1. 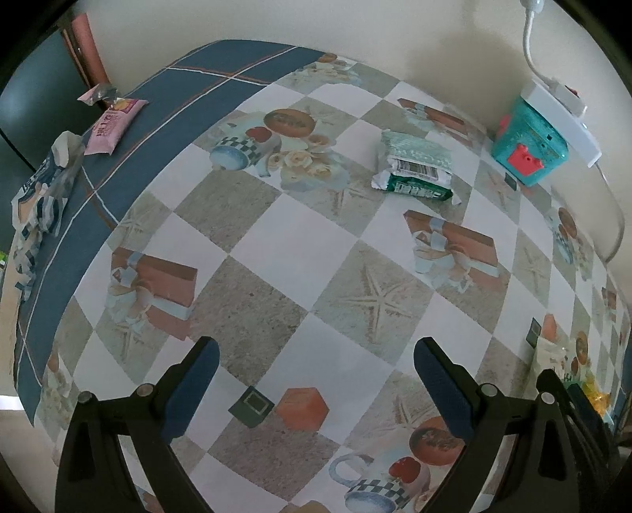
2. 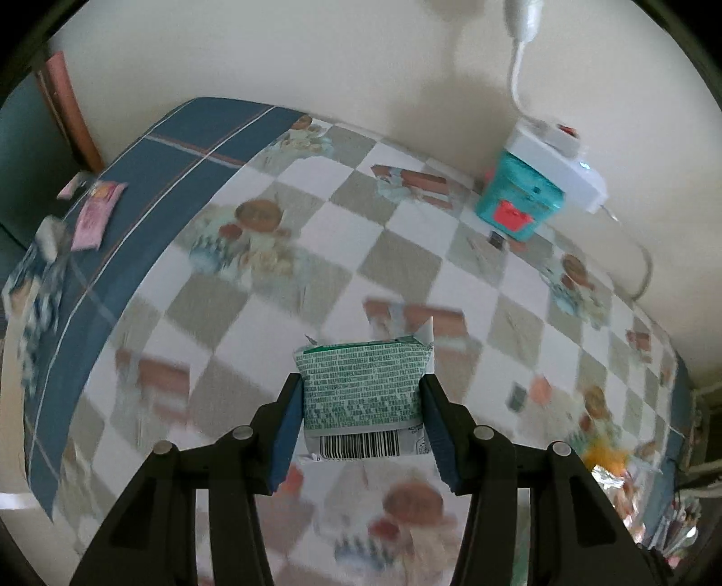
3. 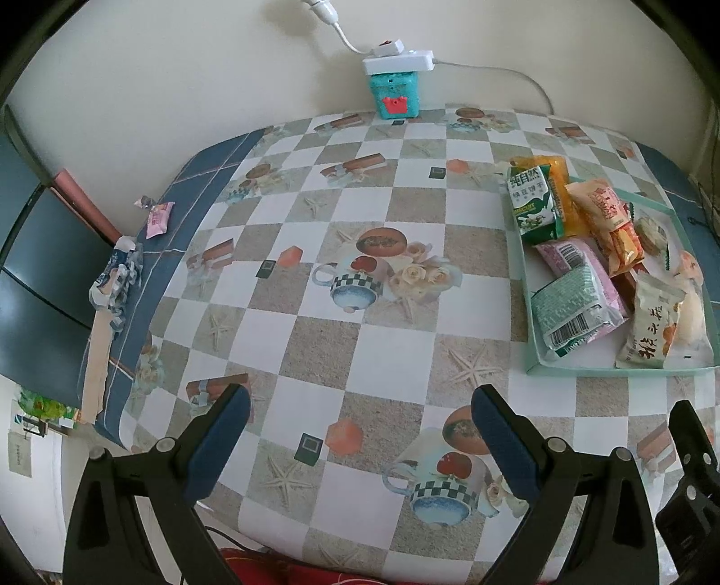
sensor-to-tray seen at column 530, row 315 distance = 18cm
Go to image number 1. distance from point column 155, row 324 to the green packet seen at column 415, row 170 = 22cm
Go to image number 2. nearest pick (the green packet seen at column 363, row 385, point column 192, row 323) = The green packet seen at column 363, row 385
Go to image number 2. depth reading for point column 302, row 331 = 22cm
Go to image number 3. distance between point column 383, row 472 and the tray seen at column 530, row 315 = 17cm
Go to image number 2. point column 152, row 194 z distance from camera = 25cm
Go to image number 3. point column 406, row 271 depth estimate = 26cm
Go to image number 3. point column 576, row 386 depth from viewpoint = 17cm
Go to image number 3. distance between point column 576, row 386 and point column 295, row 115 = 68cm
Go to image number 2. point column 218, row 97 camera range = 34cm
